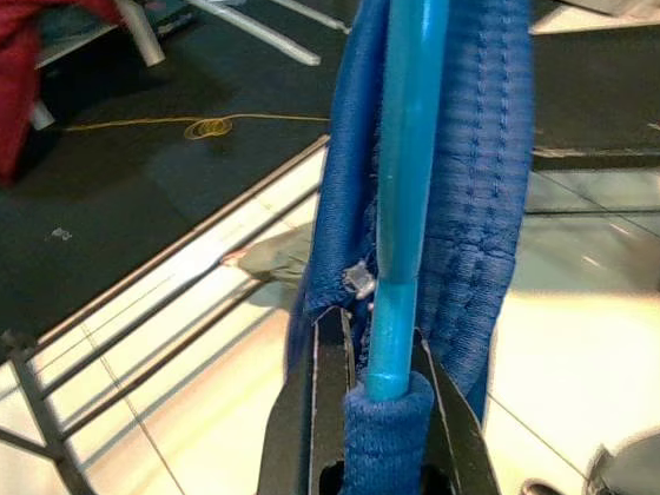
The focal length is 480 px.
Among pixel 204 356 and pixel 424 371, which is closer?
pixel 424 371

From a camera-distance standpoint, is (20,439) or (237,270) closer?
(20,439)

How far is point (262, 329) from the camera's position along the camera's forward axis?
1.028 meters

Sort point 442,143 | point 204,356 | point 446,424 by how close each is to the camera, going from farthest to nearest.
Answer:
point 204,356 > point 442,143 > point 446,424

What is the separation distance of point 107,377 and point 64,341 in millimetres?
162

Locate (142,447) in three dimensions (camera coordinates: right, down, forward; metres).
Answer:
(-0.359, 0.381, 0.899)

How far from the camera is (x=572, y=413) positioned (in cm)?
87.1

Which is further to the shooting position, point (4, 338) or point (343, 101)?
point (4, 338)

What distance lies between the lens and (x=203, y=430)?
0.908 meters

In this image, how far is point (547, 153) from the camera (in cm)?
75.0

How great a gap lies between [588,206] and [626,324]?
0.316m

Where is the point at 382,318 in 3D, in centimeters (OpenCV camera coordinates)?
(0.8, 1.0, 7.0)

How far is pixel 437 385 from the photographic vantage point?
0.252ft

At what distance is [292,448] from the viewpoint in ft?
0.220

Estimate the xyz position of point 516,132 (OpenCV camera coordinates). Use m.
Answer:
(0.042, -0.026, 0.108)

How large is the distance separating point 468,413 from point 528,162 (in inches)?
2.37

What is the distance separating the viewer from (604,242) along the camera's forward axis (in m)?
1.099

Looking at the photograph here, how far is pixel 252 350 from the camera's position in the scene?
1000 mm

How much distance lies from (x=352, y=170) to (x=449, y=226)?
2.5cm

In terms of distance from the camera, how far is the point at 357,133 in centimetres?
11.2

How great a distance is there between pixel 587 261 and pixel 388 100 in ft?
3.761

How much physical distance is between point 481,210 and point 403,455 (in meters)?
0.060

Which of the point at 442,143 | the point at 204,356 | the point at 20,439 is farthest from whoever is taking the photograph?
the point at 204,356
